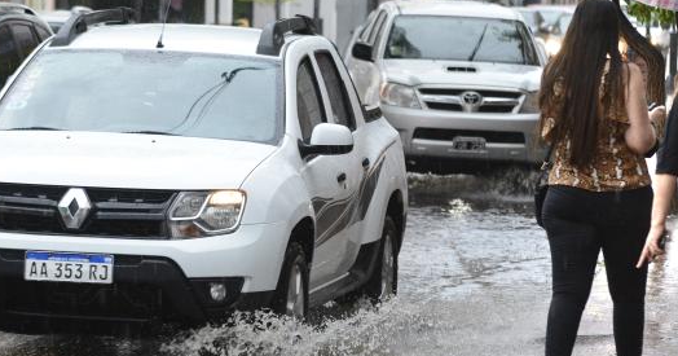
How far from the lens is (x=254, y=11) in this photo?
176 ft

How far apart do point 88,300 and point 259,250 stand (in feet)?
2.56

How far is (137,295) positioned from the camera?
840 cm

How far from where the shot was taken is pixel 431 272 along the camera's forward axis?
13.1 meters

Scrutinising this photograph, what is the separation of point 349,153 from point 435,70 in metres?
9.37

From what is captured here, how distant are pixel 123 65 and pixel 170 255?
179 cm

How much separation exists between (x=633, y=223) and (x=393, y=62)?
12497 mm

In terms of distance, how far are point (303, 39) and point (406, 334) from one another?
5.61ft

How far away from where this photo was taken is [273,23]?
997 centimetres

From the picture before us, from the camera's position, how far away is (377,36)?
68.5 feet

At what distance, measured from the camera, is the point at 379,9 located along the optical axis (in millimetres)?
21664

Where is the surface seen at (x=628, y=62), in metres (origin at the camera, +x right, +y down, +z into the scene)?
(1.13, -0.45, 7.54)

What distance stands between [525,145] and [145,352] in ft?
33.0

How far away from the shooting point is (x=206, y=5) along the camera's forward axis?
171 ft

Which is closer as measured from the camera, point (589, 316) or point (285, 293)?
point (285, 293)

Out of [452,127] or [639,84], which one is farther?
[452,127]

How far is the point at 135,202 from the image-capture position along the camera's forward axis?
8468mm

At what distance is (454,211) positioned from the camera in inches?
683

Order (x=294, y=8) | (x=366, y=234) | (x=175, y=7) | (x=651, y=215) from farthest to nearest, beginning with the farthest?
(x=294, y=8) > (x=175, y=7) > (x=366, y=234) > (x=651, y=215)

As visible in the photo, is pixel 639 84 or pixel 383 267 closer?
pixel 639 84

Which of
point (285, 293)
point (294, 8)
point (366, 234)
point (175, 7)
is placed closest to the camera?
point (285, 293)

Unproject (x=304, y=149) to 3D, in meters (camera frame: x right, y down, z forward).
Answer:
(-0.17, -0.14, 9.39)

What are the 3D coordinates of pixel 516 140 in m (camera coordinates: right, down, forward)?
(1.76, -0.37, 19.05)
